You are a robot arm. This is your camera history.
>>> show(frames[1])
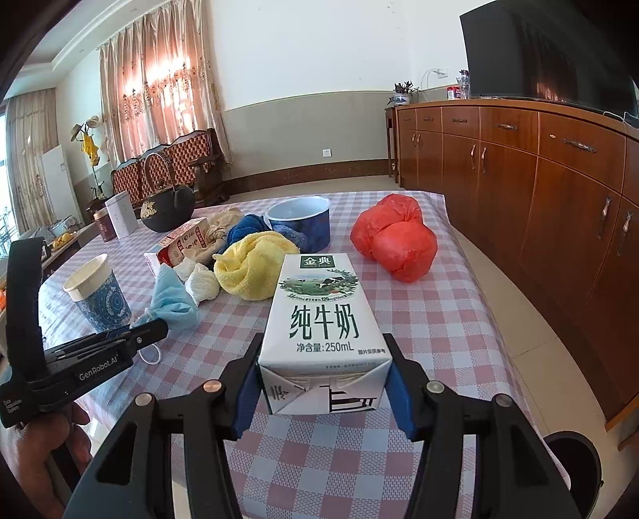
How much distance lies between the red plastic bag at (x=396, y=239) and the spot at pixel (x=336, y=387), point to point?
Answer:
The distance of the red plastic bag at (x=396, y=239) from the spot at pixel (x=336, y=387) is about 15.6 centimeters.
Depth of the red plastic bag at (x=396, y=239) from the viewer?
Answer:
From the lens, the red plastic bag at (x=396, y=239) is about 21.4 centimeters away.
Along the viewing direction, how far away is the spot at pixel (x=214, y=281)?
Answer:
The spot at pixel (x=214, y=281) has a depth from the camera of 24.1 centimeters.
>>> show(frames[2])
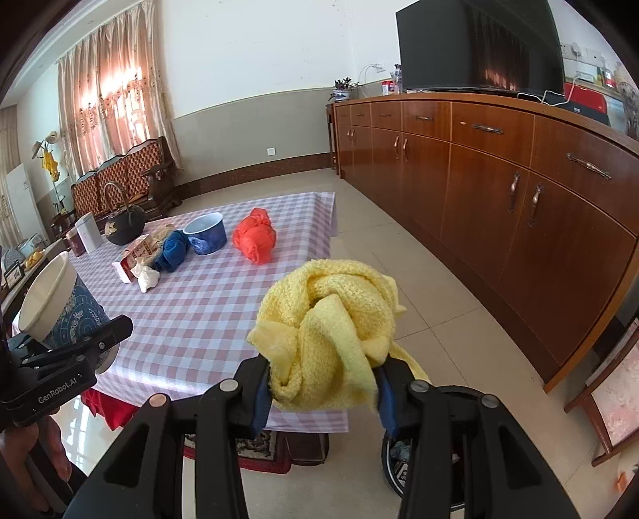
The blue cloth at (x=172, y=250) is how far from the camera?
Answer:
The blue cloth at (x=172, y=250) appears at a camera distance of 38.1 centimeters.
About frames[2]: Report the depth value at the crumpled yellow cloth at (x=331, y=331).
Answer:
The crumpled yellow cloth at (x=331, y=331) appears at a camera distance of 9.6 centimeters.
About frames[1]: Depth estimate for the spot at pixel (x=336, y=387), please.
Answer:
From where the picture was taken, the spot at pixel (x=336, y=387) is about 9.4 centimeters away.
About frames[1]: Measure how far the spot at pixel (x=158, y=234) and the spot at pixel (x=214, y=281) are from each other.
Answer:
The straight-line distance between the spot at pixel (x=158, y=234) and the spot at pixel (x=214, y=281) is 38.6 centimeters.
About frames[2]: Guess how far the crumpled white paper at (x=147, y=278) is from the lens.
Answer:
The crumpled white paper at (x=147, y=278) sits 33.9 centimeters from the camera.
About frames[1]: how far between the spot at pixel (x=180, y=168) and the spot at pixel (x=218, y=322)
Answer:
Going straight from the spot at pixel (x=180, y=168) to the spot at pixel (x=218, y=322) covers 269.0 centimeters.
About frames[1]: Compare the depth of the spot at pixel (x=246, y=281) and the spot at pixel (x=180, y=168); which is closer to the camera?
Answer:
Looking at the spot at pixel (x=246, y=281) and the spot at pixel (x=180, y=168), what sits nearer the lens is the spot at pixel (x=246, y=281).
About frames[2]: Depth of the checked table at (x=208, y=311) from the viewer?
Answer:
The checked table at (x=208, y=311) appears at a camera distance of 29.2 centimeters.
